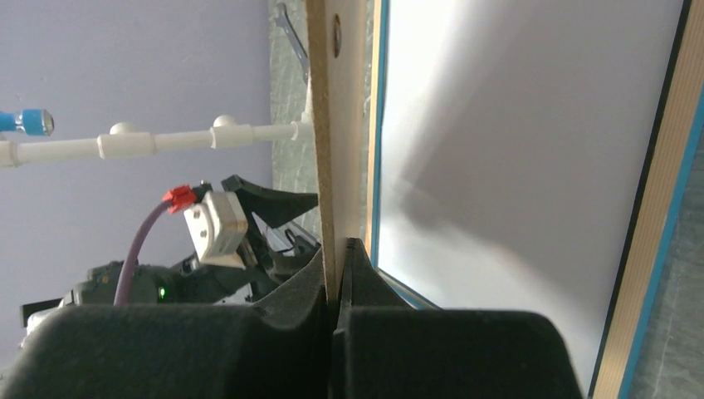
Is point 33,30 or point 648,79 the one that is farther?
point 33,30

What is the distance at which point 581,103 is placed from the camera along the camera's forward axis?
0.913 feet

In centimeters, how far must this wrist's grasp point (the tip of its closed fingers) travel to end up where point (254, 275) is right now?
22.1

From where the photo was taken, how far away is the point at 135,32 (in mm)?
696

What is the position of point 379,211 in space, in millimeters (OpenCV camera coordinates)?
(31, 20, 526)

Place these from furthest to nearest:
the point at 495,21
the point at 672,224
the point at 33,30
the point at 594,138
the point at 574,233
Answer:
the point at 33,30 > the point at 495,21 > the point at 574,233 > the point at 594,138 > the point at 672,224

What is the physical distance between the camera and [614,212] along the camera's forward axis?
0.886 feet

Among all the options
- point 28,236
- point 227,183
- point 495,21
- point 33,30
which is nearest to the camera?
point 495,21

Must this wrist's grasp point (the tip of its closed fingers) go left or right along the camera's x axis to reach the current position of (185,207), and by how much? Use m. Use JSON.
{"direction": "left", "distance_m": 0.139}

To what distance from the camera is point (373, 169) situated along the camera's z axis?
1.665 feet

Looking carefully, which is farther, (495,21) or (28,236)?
(28,236)

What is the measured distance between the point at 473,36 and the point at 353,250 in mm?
310

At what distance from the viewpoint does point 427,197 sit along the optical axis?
1.444 feet

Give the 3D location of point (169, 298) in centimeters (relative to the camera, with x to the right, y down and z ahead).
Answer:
(-16.3, 8.6, 31.0)

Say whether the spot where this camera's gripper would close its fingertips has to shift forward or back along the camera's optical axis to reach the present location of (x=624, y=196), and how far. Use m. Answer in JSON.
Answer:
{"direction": "forward", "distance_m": 0.114}

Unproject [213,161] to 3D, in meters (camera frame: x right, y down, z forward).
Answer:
(-0.338, -0.084, 0.838)

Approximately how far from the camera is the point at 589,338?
0.974 feet

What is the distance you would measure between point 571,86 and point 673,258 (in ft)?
0.47

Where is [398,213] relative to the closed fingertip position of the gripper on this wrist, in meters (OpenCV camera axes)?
(0.060, 0.002, 0.340)

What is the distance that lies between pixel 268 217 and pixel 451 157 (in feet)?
0.71

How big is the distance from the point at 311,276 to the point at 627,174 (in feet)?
0.88

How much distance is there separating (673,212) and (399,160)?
0.948 ft

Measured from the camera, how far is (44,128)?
0.51 m

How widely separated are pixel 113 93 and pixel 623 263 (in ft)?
2.78

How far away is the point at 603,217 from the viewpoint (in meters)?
0.28

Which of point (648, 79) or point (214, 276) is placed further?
point (214, 276)

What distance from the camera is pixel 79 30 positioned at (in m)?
0.65
